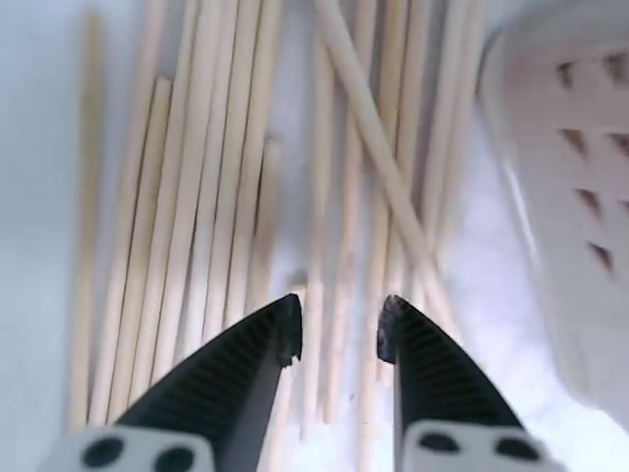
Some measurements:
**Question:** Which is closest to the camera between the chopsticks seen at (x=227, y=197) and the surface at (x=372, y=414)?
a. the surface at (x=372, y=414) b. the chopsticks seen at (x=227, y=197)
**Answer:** b. the chopsticks seen at (x=227, y=197)

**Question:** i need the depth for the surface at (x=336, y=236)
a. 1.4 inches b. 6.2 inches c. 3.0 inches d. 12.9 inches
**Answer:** b. 6.2 inches

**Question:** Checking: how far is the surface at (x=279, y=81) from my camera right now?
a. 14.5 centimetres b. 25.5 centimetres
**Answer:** a. 14.5 centimetres

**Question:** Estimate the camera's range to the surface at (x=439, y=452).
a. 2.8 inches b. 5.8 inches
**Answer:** a. 2.8 inches

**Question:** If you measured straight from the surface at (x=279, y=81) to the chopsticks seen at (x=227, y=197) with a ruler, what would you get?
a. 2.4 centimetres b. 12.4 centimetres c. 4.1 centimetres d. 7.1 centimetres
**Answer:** c. 4.1 centimetres

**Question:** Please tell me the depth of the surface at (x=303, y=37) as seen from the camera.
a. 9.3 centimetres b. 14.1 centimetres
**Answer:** b. 14.1 centimetres

